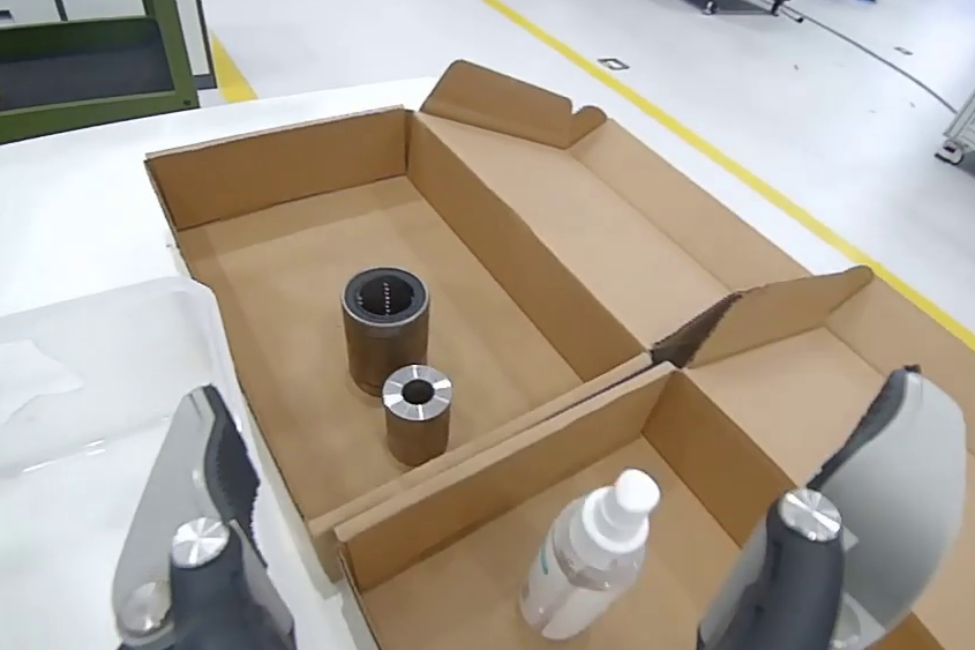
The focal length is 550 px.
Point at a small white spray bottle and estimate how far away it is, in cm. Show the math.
Pixel: (587, 566)
Edge pixels: (556, 517), (628, 589)
Span in pixels = sqrt((628 - 556)^2 + (589 - 517)^2) = 102 px
Actual span ≈ 4.1 cm
Depth = focal length * actual span / span in pixels = 550 * 4.1 / 102 = 22.1 cm
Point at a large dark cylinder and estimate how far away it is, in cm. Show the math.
Pixel: (383, 330)
Edge pixels: (345, 332), (427, 332)
Span in pixels = 427 - 345 = 82 px
Actual span ≈ 4.7 cm
Depth = focal length * actual span / span in pixels = 550 * 4.7 / 82 = 31.5 cm
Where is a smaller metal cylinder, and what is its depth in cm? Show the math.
Pixel: (415, 413)
Edge pixels: (385, 416), (449, 416)
Span in pixels = 449 - 385 = 64 px
Actual span ≈ 3.4 cm
Depth = focal length * actual span / span in pixels = 550 * 3.4 / 64 = 29.2 cm
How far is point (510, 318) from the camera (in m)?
0.42
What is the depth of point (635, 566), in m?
0.21
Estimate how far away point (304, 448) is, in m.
0.33
